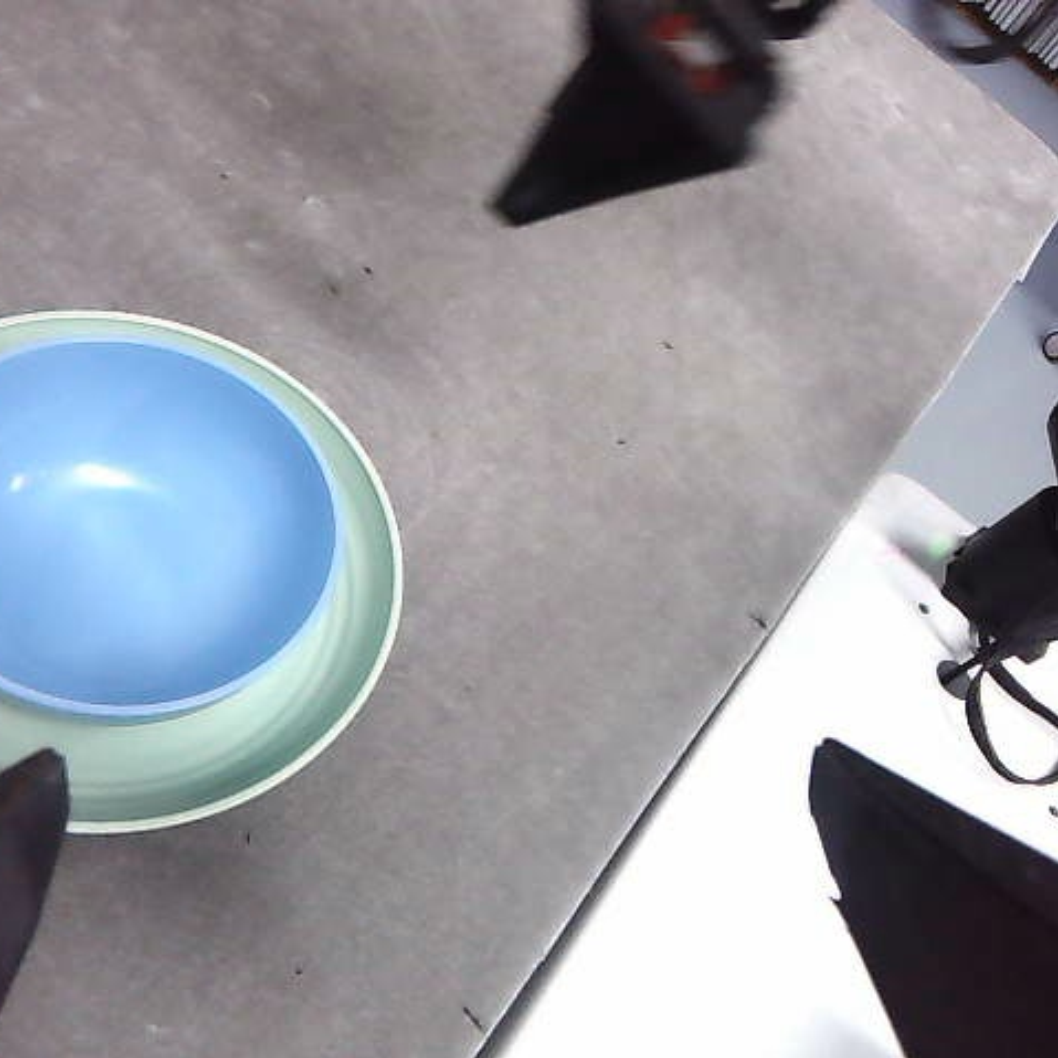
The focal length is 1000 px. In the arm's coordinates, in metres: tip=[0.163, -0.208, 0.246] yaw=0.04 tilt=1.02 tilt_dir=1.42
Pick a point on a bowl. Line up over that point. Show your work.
Bowl: pixel (107, 517)
Where the gripper would land: below the picture
Error right in the picture ≈ -0.067 m
Error up in the picture ≈ 0.173 m
Picture right, in the arm's axes = (cos(yaw), sin(yaw)) = (cos(0.04), sin(0.04)) = (0.999, 0.040)
Picture up, in the arm's axes = (-sin(yaw), cos(yaw)) = (-0.040, 0.999)
Move = error right × picture right + error up × picture up = -0.067 × (0.999, 0.040) + 0.173 × (-0.040, 0.999) = (-0.074, 0.170) m
New position = tip + move = (0.163, -0.208) + (-0.074, 0.170) = (0.089, -0.038) m
Length of the move = √((-0.074)² + 0.170²) = 0.185 m
Lined up before moving (within 0.02 m)? 0.185 ≥ 0.02, so no
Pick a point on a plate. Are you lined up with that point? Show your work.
Plate: pixel (347, 597)
Where the gripper would land: below the picture
Error right in the picture ≈ 0.023 m
Error up in the picture ≈ 0.154 m
Picture right, in the arm's axes = (cos(yaw), sin(yaw)) = (cos(0.04), sin(0.04)) = (0.999, 0.040)
Picture up, in the arm's axes = (-sin(yaw), cos(yaw)) = (-0.040, 0.999)
Move = error right × picture right + error up × picture up = 0.023 × (0.999, 0.040) + 0.154 × (-0.040, 0.999) = (0.017, 0.155) m
New position = tip + move = (0.163, -0.208) + (0.017, 0.155) = (0.180, -0.053) m
Length of the move = √(0.017² + 0.155²) = 0.156 m
Lined up (within 0.02 m)? 0.156 ≥ 0.02, so no
